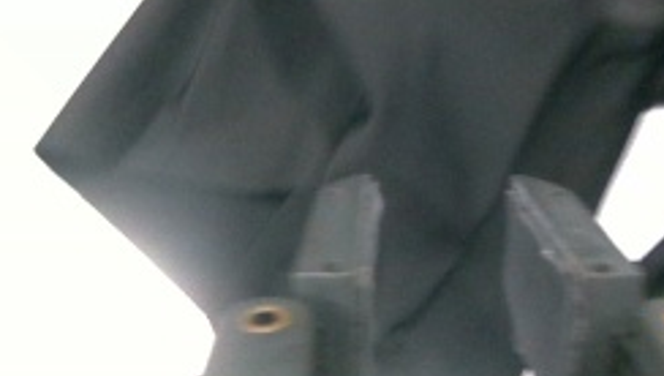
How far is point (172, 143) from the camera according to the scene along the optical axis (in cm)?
16.1

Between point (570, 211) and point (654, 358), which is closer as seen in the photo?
point (654, 358)

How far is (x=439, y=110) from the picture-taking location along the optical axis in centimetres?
14.1

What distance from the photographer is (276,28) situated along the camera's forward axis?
167 millimetres

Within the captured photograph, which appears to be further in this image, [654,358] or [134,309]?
[134,309]

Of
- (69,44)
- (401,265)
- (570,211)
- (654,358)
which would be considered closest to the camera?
(654,358)

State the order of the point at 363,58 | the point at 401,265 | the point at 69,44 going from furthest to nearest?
the point at 69,44 > the point at 363,58 > the point at 401,265

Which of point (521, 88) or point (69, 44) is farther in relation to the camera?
point (69, 44)

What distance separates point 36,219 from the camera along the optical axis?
16.7 cm

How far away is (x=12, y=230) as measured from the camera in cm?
16.6

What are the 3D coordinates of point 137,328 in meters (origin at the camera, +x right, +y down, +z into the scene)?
(-0.045, 0.033, 0.144)

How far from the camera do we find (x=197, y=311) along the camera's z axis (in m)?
0.14

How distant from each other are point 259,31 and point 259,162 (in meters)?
0.04

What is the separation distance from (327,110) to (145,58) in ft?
0.19

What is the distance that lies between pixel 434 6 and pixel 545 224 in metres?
0.10

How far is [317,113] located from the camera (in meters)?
0.15

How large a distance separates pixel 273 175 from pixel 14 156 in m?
0.09

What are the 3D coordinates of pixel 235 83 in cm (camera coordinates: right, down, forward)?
(-2.6, -2.9, 16.5)

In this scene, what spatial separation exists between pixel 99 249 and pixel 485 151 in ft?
0.33

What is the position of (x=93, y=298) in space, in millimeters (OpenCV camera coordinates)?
(-58, 27, 151)

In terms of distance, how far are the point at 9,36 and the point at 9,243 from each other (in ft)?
0.28

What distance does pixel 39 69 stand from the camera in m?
0.20

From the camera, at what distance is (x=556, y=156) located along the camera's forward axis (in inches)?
5.30
